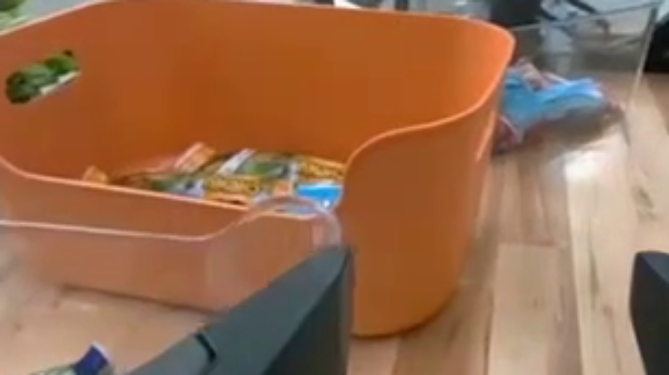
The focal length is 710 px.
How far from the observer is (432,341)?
34.0cm

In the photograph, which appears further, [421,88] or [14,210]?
[421,88]

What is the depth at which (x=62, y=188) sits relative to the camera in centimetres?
35.2

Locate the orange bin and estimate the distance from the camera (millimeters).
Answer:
[212, 173], 459 millimeters

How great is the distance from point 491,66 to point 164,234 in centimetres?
19.5

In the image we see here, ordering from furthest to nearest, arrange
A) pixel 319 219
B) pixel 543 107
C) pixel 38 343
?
pixel 543 107 > pixel 38 343 > pixel 319 219

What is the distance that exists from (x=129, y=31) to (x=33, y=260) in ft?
0.593

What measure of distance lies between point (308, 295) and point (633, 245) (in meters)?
0.361

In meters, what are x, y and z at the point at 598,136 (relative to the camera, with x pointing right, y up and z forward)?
(0.210, 0.041, 0.536)

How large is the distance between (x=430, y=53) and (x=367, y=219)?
165 mm

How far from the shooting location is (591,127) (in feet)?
1.819

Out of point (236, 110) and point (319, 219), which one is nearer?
point (319, 219)

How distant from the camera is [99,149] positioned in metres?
0.493

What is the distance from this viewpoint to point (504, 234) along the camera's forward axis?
0.421m

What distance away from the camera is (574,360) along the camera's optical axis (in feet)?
1.045

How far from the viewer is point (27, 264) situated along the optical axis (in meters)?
0.404

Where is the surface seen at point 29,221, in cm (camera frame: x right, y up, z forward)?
(-14.8, -1.6, 37.5)

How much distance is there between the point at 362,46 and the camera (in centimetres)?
44.8
